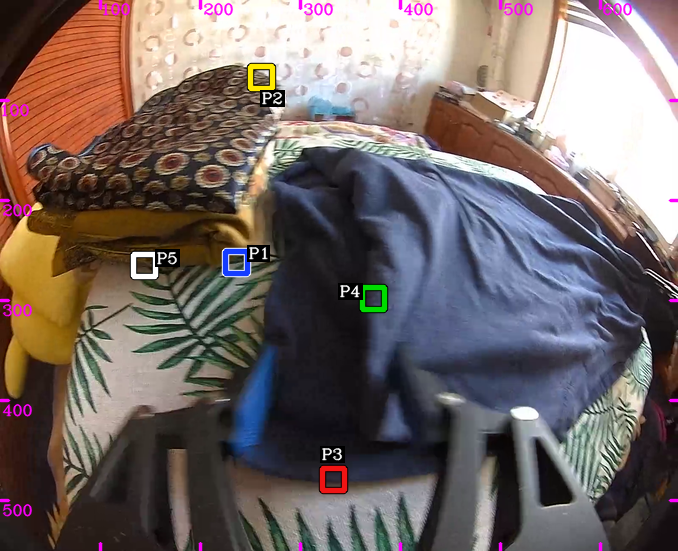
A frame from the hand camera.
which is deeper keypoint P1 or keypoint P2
Keypoint P2
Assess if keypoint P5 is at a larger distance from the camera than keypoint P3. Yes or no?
Yes
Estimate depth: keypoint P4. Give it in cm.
12.4cm
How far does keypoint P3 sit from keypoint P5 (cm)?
17.2cm
